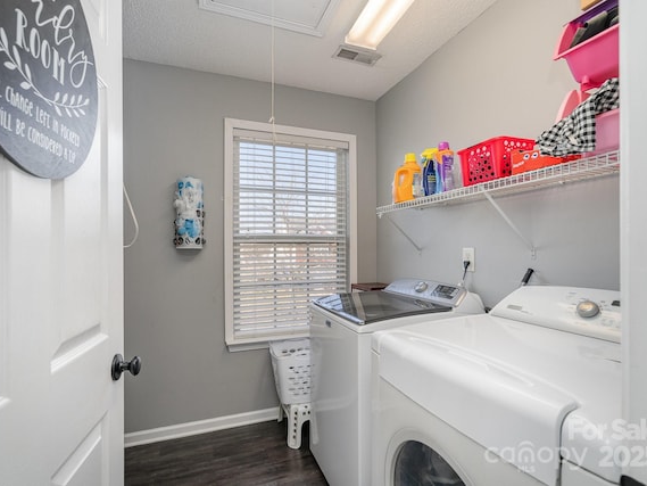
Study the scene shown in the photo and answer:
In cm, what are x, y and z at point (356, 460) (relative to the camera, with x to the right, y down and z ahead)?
(14, 90, 126)

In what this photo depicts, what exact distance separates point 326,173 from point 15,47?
2.17 meters

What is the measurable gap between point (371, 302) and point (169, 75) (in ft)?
6.75

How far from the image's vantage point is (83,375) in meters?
0.72

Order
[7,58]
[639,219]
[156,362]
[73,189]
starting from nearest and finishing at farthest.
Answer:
1. [639,219]
2. [7,58]
3. [73,189]
4. [156,362]

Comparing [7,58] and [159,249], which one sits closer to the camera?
[7,58]

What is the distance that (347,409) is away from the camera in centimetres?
133

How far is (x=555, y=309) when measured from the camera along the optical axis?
43.6 inches

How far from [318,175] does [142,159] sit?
129cm

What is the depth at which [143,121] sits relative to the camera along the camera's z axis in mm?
2063

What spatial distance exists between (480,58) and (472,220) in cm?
88

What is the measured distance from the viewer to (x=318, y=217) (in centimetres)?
254

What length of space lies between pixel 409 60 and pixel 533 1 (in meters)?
0.80

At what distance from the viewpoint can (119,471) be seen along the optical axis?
37.1 inches

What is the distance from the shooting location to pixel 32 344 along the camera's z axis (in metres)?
0.54

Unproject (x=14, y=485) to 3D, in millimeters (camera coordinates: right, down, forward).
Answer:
(-500, 391, 488)

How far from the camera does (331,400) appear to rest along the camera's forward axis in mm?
1491

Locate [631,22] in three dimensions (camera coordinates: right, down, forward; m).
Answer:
(0.41, -0.29, 0.41)

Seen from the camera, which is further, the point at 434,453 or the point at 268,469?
the point at 268,469

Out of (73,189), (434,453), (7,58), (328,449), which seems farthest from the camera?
(328,449)

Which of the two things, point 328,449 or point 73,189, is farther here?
point 328,449

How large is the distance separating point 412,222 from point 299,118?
121cm

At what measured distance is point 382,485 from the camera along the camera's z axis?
1093 mm
